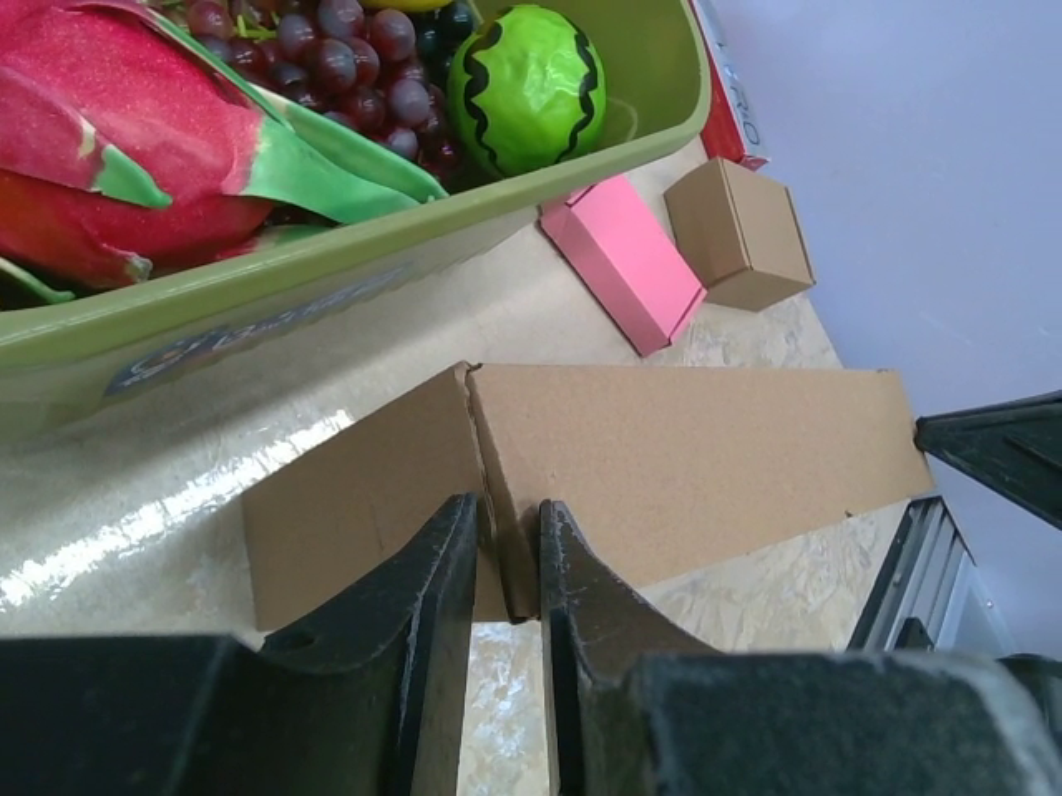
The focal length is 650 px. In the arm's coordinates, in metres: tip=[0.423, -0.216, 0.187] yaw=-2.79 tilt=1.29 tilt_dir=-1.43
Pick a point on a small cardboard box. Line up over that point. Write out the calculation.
Small cardboard box: pixel (603, 228)
Where the gripper would land: (505, 510)
Error right in the picture ≈ 0.182 m
Error up in the picture ≈ 0.253 m
Picture right, in the arm's axes = (cos(yaw), sin(yaw)) = (cos(-2.79), sin(-2.79)) = (-0.939, -0.344)
Picture up, in the arm's axes = (-sin(yaw), cos(yaw)) = (0.344, -0.939)
Move = error right × picture right + error up × picture up = 0.182 × (-0.939, -0.344) + 0.253 × (0.344, -0.939) = (-0.084, -0.300) m
Goal = tip + move = (0.423, -0.216) + (-0.084, -0.300) = (0.339, -0.516) m
Distance to move = √((-0.084)² + (-0.300)²) = 0.312 m
Lined up before moving (within 0.02 m)? 0.312 ≥ 0.02, so no
